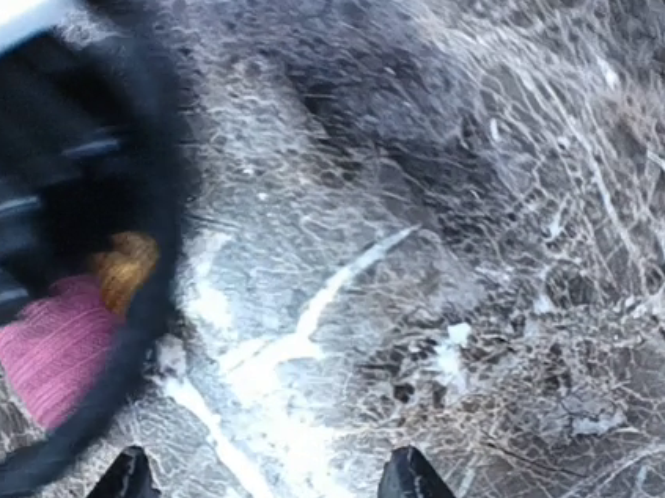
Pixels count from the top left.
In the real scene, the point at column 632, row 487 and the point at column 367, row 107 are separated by 5.3 inches, point to point.
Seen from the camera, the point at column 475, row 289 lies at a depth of 5.7 inches.
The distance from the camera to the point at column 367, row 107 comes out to 6.1 inches.
